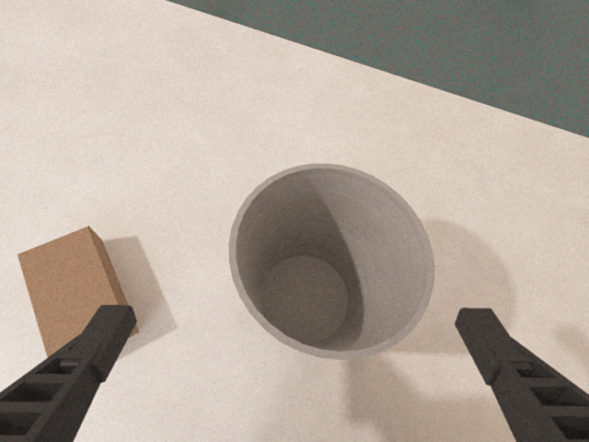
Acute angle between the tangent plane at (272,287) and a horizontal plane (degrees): 0
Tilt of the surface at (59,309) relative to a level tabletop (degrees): 0
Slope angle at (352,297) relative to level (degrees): 80
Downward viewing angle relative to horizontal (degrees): 62
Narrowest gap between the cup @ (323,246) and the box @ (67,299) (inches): 2.6
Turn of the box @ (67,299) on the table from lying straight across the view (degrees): 59
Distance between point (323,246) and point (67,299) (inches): 5.9
